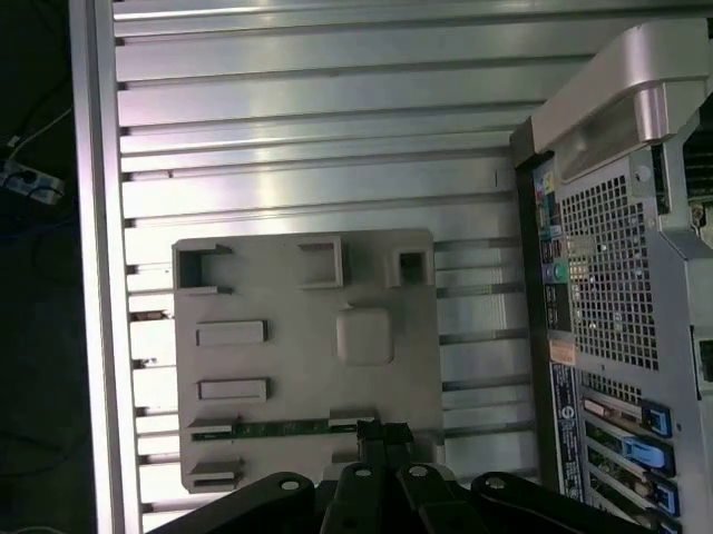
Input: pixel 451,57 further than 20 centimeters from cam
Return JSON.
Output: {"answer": true}
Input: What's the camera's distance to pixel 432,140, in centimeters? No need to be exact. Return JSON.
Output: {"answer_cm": 38}
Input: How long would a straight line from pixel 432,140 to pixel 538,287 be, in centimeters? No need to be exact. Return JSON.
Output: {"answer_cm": 15}
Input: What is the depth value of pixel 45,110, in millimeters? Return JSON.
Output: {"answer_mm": 1191}
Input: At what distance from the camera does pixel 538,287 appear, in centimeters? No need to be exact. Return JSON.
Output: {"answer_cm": 36}
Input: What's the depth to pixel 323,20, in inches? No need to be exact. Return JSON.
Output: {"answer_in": 15}
